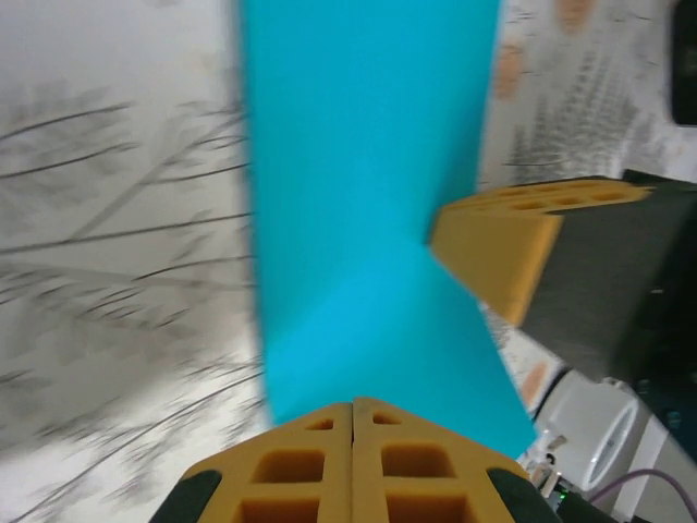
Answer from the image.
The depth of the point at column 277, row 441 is 2.9 inches.
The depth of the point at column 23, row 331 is 2.9 inches.
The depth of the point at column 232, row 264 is 3.9 inches.
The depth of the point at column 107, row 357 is 3.3 inches.
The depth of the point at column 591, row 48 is 7.6 inches.
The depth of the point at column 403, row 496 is 2.3 inches.
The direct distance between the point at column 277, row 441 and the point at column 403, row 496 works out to 1.0 inches.
